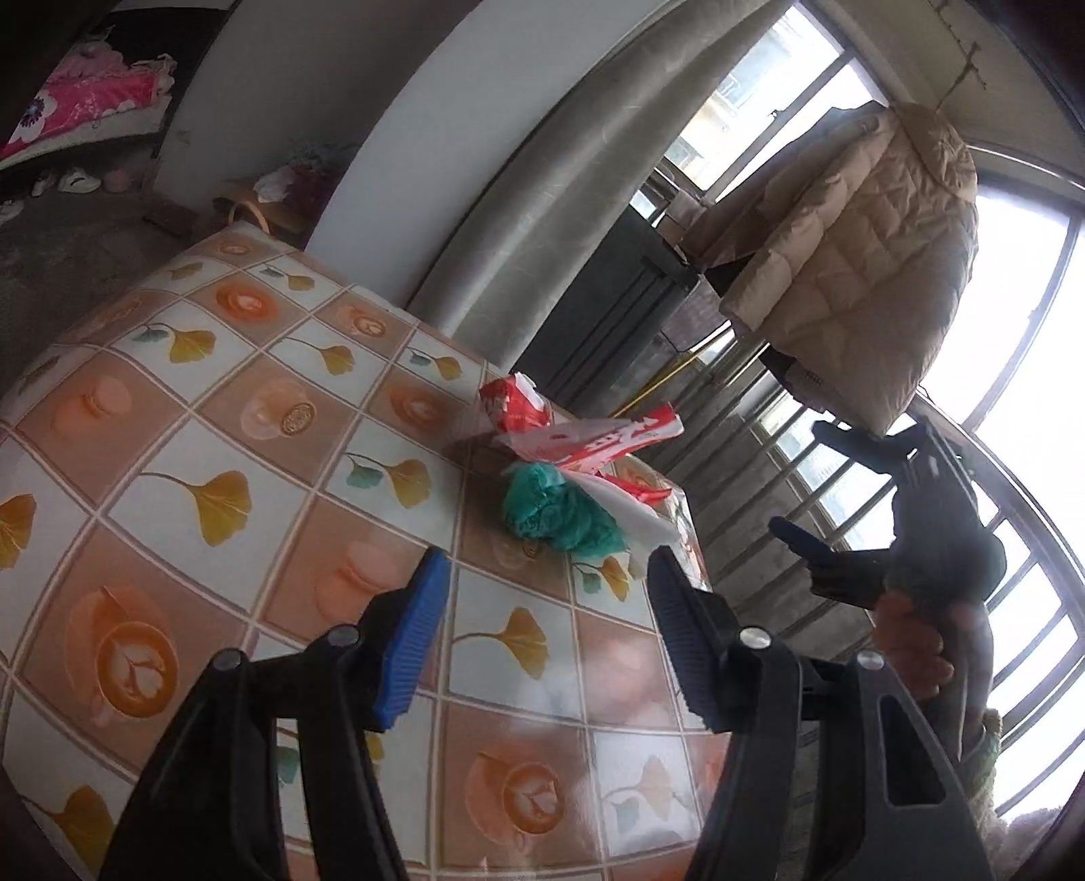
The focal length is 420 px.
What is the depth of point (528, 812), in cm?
15.5
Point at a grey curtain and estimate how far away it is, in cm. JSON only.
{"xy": [543, 204], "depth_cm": 71.6}
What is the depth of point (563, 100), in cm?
61.0
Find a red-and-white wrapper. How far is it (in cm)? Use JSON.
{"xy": [597, 441], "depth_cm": 29.3}
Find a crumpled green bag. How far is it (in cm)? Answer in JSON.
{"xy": [557, 509], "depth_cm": 31.8}
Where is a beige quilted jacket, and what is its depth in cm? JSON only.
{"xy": [862, 258], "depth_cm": 68.1}
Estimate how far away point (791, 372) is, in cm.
95.7
